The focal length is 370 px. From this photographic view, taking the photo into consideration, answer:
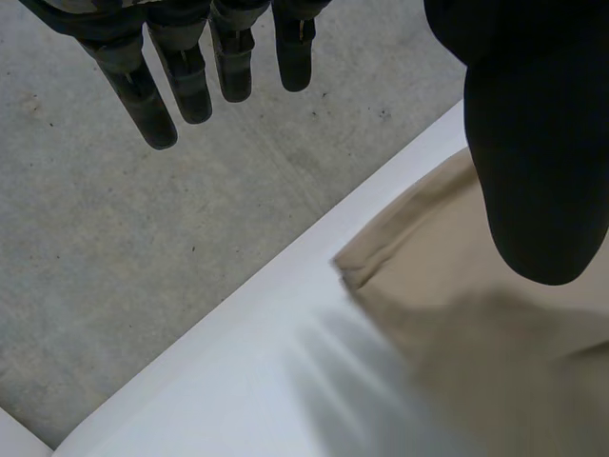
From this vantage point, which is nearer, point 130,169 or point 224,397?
point 224,397

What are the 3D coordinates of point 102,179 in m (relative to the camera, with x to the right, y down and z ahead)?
(-0.314, -0.081, 0.573)

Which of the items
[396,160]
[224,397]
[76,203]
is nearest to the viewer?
[224,397]

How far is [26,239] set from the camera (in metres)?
0.551

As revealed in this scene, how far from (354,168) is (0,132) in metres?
0.551

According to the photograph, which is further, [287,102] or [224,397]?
[287,102]

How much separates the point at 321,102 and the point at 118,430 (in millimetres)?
580

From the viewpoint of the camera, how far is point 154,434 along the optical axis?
15.44 inches

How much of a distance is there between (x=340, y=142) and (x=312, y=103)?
8.4 cm

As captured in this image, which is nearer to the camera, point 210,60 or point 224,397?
point 224,397

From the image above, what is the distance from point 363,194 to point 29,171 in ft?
1.661

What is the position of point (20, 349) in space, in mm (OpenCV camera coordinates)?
(-431, 179, 560)

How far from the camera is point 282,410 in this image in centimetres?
28.0

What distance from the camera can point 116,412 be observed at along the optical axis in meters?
0.519

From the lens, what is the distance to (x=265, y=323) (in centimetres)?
43.7

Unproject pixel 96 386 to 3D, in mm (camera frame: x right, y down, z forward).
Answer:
(-335, 247, 593)

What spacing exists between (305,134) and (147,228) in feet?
1.012

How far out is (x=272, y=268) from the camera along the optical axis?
1.999 ft

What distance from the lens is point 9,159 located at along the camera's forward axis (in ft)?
1.761

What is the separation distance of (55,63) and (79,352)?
440mm

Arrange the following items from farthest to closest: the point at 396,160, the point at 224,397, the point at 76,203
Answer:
1. the point at 396,160
2. the point at 76,203
3. the point at 224,397

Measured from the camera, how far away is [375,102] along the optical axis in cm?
69.0

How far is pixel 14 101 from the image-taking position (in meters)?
0.533
